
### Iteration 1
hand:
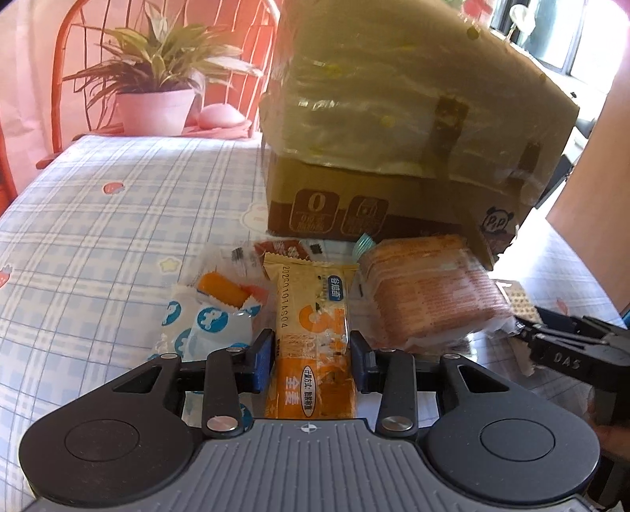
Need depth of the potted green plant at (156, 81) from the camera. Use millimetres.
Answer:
About 368 millimeters.
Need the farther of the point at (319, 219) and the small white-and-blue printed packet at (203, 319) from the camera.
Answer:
The point at (319, 219).
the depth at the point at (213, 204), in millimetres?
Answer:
About 272 millimeters.
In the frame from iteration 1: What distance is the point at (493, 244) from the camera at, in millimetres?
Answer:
About 300 millimeters.
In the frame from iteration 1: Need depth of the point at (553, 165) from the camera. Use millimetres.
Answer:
About 229 millimeters.

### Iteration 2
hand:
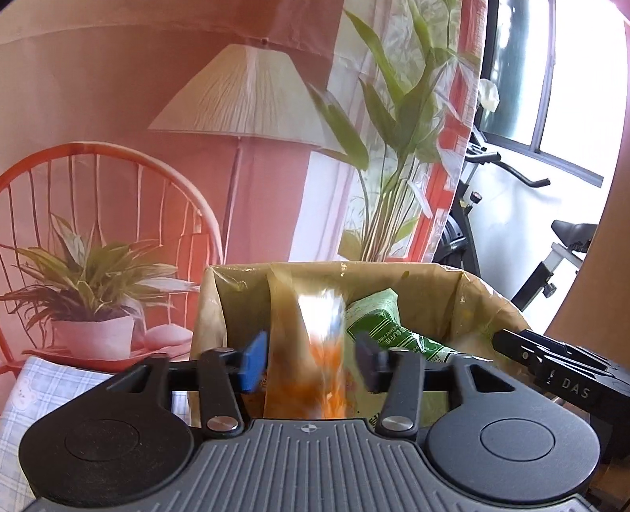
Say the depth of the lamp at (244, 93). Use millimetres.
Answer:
About 312 millimeters.
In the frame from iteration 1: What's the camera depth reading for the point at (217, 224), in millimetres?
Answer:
About 251 millimeters.

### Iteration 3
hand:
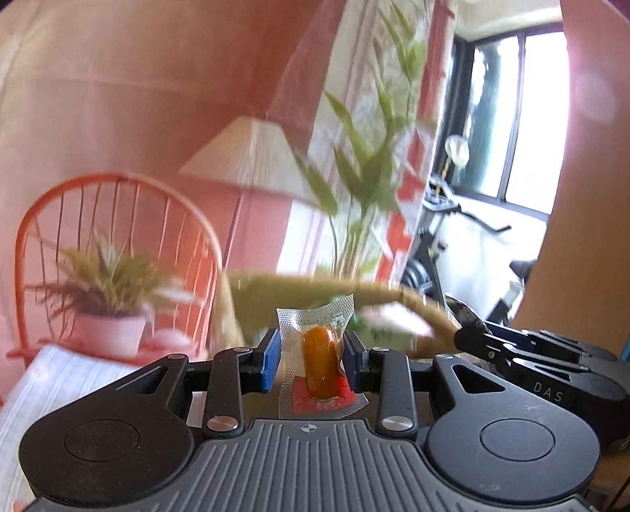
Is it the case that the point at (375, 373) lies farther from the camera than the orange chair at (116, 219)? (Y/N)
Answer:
N.
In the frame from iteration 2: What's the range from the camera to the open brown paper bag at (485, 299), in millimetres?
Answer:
About 286 millimeters.
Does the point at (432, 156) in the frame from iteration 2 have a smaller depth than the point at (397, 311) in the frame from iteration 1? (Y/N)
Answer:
N.
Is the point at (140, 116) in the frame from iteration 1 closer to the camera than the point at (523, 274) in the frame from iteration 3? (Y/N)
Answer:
Y.
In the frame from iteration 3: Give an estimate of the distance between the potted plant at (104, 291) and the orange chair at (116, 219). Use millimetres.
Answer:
About 127 millimeters.
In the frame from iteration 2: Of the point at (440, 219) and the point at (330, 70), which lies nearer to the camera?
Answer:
The point at (330, 70).
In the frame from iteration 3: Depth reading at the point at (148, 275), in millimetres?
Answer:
About 446 millimeters.
